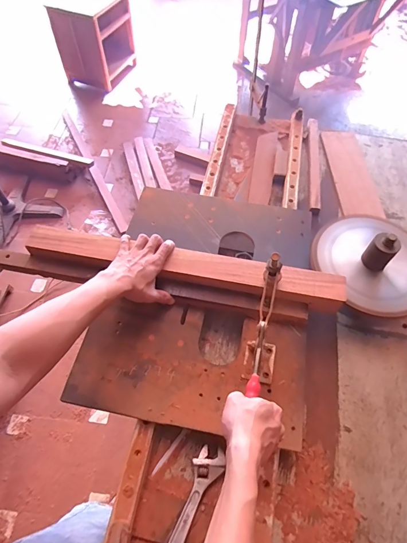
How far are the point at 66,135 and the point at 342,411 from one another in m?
2.364

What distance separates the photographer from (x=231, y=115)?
1021 mm

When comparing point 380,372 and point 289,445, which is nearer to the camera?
point 289,445

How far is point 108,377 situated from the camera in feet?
1.946

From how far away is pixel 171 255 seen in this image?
25.90 inches

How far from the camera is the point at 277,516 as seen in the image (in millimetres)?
535

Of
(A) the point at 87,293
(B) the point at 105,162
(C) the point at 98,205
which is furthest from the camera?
(B) the point at 105,162

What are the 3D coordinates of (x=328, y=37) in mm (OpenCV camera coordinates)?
(799, -1497, 2199)

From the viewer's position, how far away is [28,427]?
130.0 cm

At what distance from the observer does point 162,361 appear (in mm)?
611

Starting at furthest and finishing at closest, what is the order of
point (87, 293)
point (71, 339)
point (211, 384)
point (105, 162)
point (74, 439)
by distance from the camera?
point (105, 162) → point (74, 439) → point (211, 384) → point (87, 293) → point (71, 339)

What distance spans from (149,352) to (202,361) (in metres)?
0.097

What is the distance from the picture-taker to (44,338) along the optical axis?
393 mm

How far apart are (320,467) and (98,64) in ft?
9.155

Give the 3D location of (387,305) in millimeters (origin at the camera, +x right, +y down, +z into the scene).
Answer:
(334, 61, 622)

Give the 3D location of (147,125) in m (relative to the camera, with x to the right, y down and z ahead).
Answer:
(-0.388, -0.999, 2.358)

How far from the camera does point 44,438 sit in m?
1.283

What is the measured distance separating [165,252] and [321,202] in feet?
1.483

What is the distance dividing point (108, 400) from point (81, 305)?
0.200 meters

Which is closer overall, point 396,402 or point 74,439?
point 396,402

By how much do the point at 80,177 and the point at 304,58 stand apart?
1.670 metres

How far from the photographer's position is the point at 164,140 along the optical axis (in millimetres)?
2290
